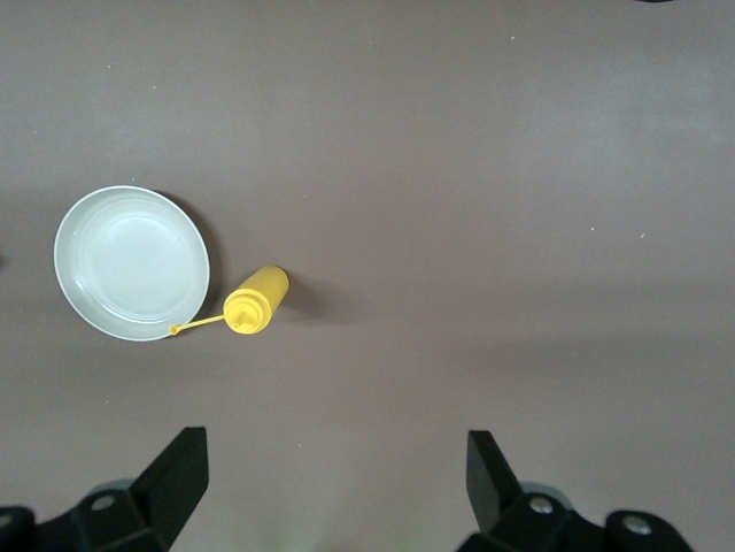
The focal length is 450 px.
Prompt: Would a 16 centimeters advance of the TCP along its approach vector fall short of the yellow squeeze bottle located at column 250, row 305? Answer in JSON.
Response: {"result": true}

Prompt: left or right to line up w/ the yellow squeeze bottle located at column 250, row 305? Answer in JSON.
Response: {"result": "left"}

